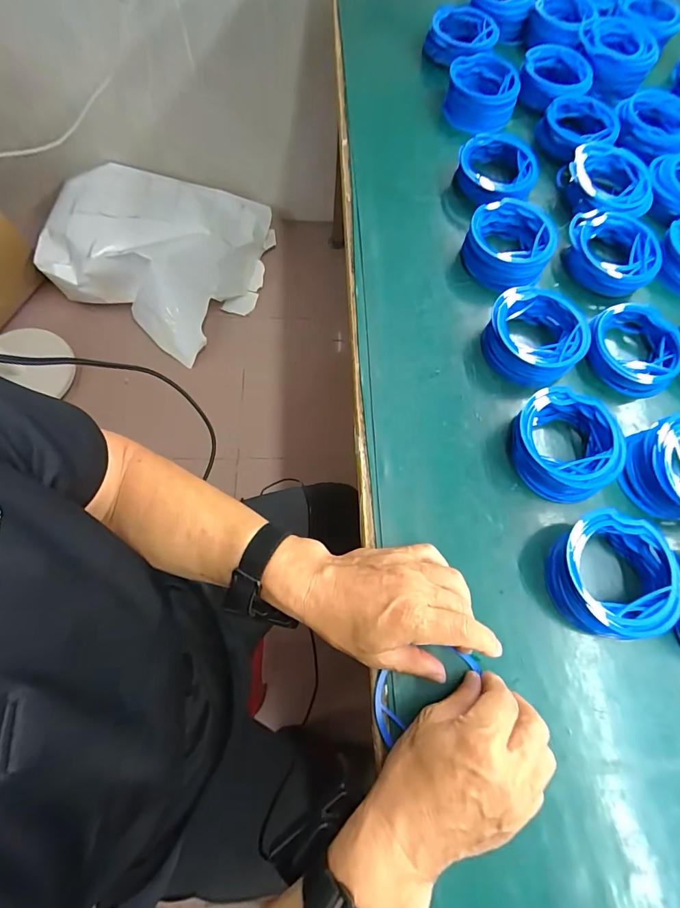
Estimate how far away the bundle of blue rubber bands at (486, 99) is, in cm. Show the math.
Opposite edges: (481, 53), (481, 133)
True size ≈ 11.6 cm
Apparent size = 133 - 53 = 80 px
Focal length ≈ 410 px
Distance = focal length · true size / apparent size = 410 · 11.6 / 80 = 59.5 cm
